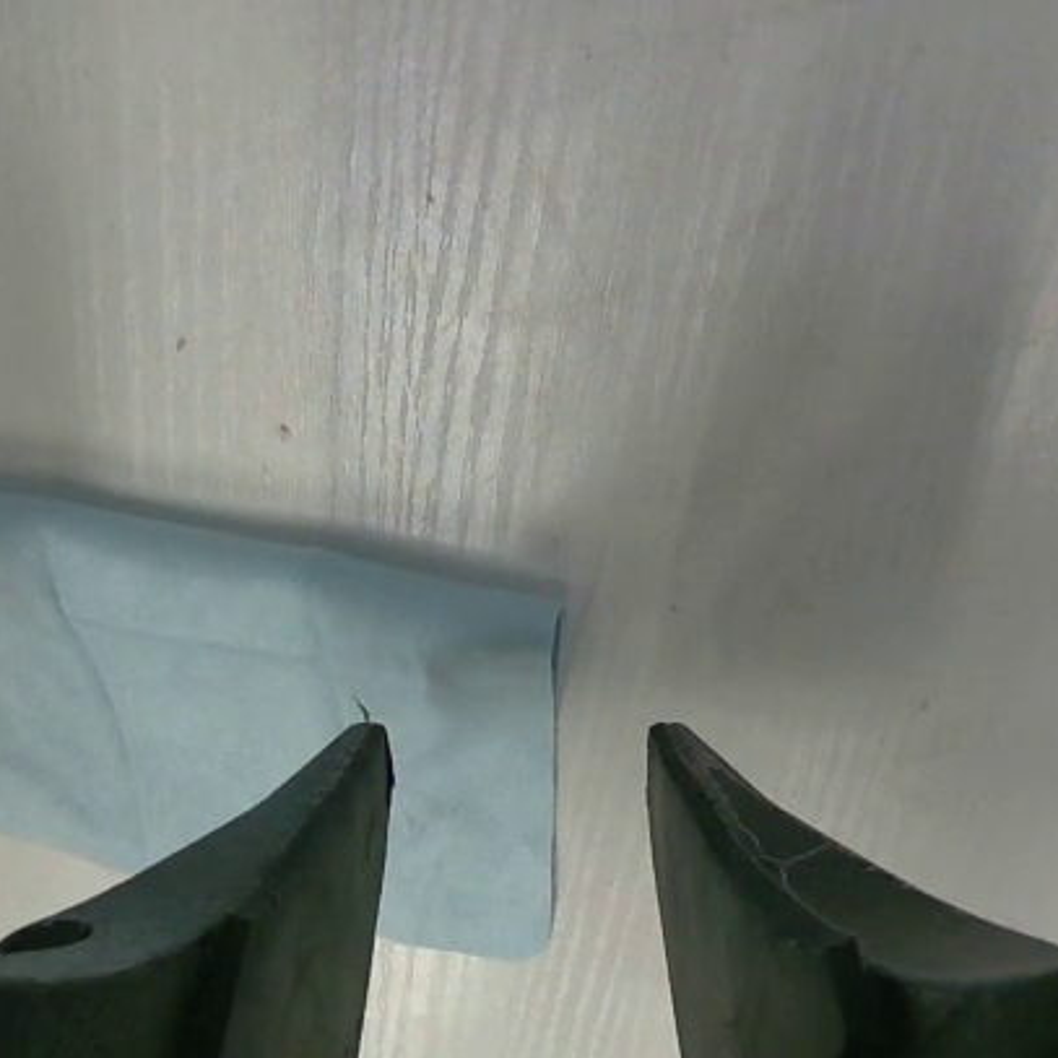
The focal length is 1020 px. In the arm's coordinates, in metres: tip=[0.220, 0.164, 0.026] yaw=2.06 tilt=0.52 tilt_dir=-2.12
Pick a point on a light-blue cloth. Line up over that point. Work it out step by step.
Light-blue cloth: at (133, 674)
Spot straight below the gripper: (550, 682)
Error right in the picture ~ -0.080 m
Error up in the picture ~ -0.010 m
Picture right, in the arm's axes = (cos(yaw), sin(yaw)) = (cos(2.06), sin(2.06)) = (-0.470, 0.883)
Picture up, in the arm's axes = (-sin(yaw), cos(yaw)) = (-0.883, -0.470)
Move = error right * picture right + error up * picture up = -0.080 * (-0.470, 0.883) + (-0.010) * (-0.883, -0.470) = (0.046, -0.066) m
New position = tip + move = (0.220, 0.164) + (0.046, -0.066) = (0.266, 0.098) m
Length of the move = sqrt(0.046**2 + (-0.066)**2) = 0.080 m
Lined up already (within 0.02 m)? 0.080 >= 0.02, so no
